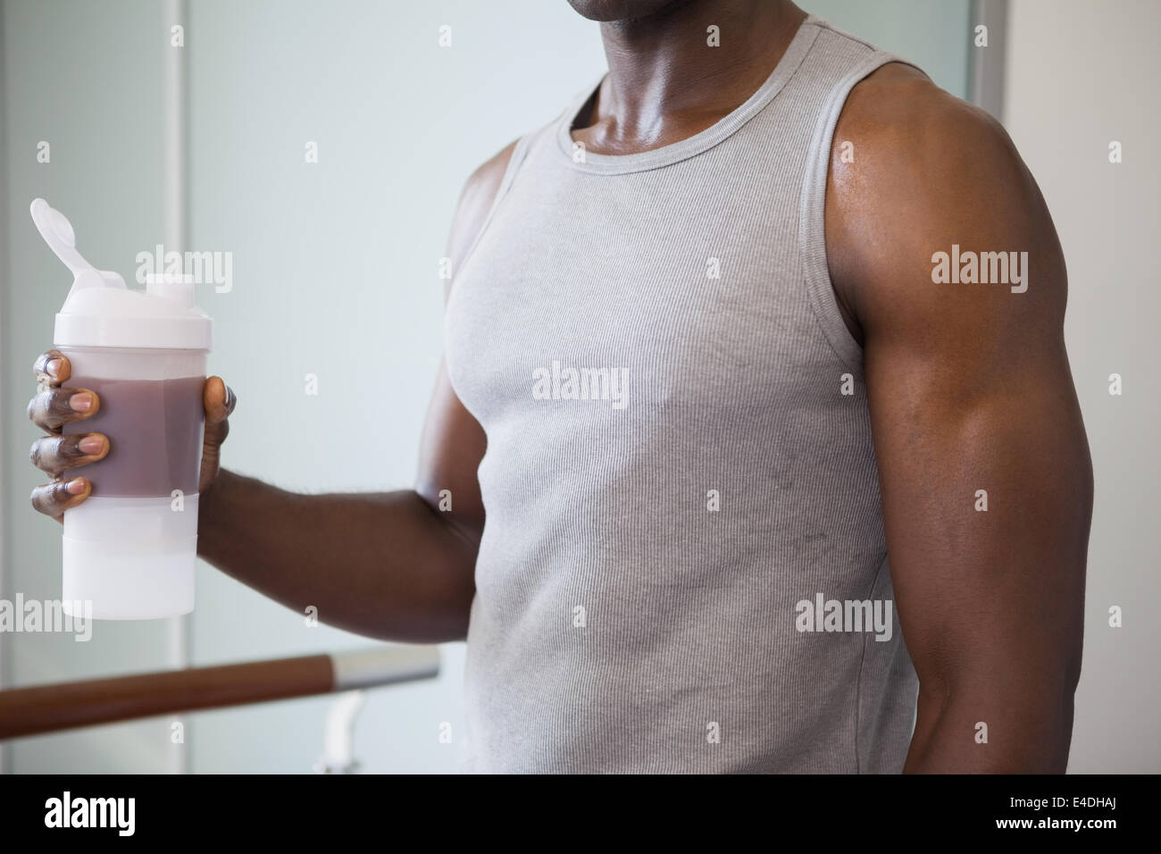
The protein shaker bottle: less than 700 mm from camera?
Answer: no
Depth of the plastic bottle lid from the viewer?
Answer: 876 mm
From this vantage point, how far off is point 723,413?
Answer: 993 mm
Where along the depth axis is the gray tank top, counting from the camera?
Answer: 1006 mm
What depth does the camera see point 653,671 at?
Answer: 1020 mm
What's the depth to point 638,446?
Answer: 1014 mm
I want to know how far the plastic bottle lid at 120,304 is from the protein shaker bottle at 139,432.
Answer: 75 mm
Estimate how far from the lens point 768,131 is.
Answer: 1012 mm
